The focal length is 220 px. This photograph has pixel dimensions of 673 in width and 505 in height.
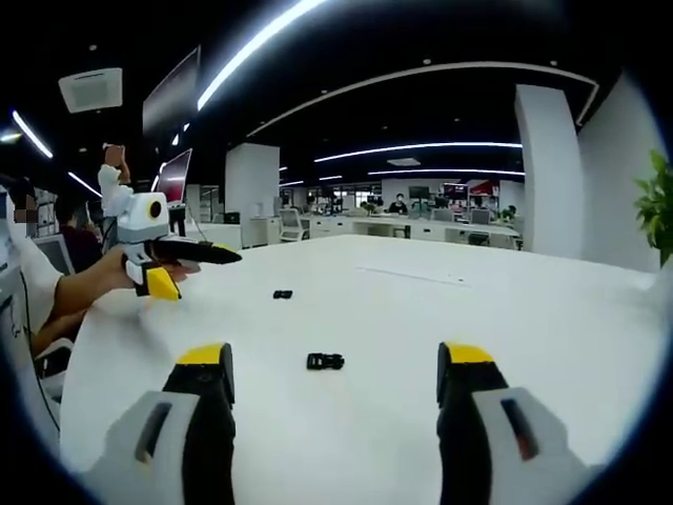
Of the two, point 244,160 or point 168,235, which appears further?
point 244,160

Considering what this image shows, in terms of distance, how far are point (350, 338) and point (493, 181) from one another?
5708mm

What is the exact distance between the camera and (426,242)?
3.013ft

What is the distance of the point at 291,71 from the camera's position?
86.70 inches

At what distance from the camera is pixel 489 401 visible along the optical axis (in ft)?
0.160

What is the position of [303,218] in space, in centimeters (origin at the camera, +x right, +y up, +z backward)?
(-53.9, 55.8, -365.0)

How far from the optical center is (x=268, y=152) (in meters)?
4.793

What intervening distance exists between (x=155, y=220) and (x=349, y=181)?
5.271m

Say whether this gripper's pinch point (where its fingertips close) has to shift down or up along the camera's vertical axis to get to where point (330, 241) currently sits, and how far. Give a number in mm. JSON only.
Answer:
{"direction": "up", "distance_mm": 99}

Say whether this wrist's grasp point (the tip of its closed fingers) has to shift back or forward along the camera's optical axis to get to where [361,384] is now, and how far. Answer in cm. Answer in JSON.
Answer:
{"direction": "forward", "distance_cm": 2.9}

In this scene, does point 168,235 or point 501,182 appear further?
point 501,182

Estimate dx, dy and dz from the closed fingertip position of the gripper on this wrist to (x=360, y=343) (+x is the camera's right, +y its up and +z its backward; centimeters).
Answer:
(1.4, -4.1, -9.1)

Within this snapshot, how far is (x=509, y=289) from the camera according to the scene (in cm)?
33.0

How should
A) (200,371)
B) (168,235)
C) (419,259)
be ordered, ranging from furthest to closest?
(419,259)
(168,235)
(200,371)

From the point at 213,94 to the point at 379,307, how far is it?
3.743 m

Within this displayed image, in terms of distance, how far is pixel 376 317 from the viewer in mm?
276

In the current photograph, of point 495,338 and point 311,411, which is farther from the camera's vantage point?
point 495,338

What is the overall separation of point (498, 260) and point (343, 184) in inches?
196.09

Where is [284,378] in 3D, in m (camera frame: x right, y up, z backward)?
(-0.044, -0.108, -0.164)

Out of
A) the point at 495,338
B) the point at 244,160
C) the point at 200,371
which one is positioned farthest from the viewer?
the point at 244,160

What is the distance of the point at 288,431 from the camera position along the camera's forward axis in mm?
108

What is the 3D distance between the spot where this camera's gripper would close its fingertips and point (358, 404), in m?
0.058

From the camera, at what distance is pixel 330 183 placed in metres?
5.315

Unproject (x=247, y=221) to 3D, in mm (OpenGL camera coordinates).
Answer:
(-1959, 674, -4642)

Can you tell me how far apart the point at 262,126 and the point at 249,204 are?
175.5 cm

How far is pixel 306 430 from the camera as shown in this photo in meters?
0.110

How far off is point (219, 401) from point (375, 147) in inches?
209.23
